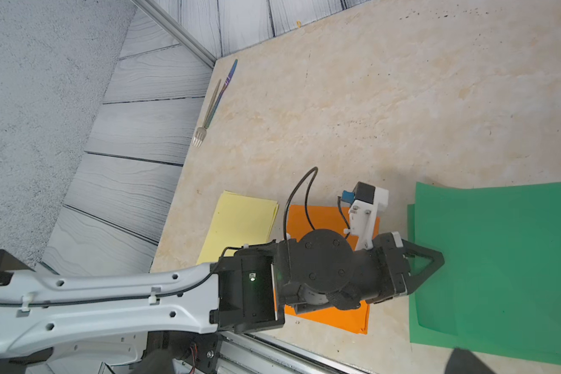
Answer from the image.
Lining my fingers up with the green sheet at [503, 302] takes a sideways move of twenty-three centimetres right.
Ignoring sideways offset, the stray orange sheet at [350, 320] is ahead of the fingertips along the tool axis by twenty-five centimetres.
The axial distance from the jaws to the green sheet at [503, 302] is twenty centimetres.
